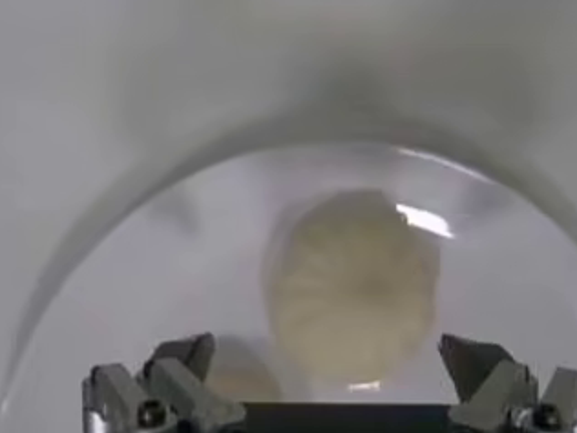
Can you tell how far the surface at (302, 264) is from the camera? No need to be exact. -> 29 cm
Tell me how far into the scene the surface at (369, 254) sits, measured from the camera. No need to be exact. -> 29 cm
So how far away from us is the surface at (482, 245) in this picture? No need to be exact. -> 29 cm
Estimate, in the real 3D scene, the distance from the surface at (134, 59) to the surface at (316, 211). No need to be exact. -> 12 cm
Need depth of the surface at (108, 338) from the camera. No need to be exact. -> 28 cm
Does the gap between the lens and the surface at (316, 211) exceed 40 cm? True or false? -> false
